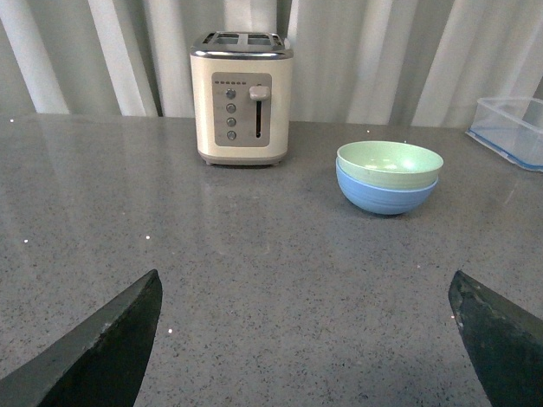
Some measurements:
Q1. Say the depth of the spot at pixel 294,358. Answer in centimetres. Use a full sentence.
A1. The spot at pixel 294,358 lies at roughly 27.9 cm from the camera.

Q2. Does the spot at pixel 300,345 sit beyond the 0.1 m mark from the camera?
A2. yes

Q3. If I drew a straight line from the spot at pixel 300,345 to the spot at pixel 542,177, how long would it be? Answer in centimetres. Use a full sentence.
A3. The estimated distance from the spot at pixel 542,177 to the spot at pixel 300,345 is 55.8 cm.

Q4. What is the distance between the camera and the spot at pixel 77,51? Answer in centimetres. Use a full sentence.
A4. Looking through the camera, the spot at pixel 77,51 is about 73.9 cm away.

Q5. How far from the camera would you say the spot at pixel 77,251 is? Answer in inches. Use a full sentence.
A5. In camera coordinates, the spot at pixel 77,251 has a depth of 15.2 in.

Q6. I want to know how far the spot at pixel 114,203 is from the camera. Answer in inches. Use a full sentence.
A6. The z-distance from the camera to the spot at pixel 114,203 is 18.7 in.

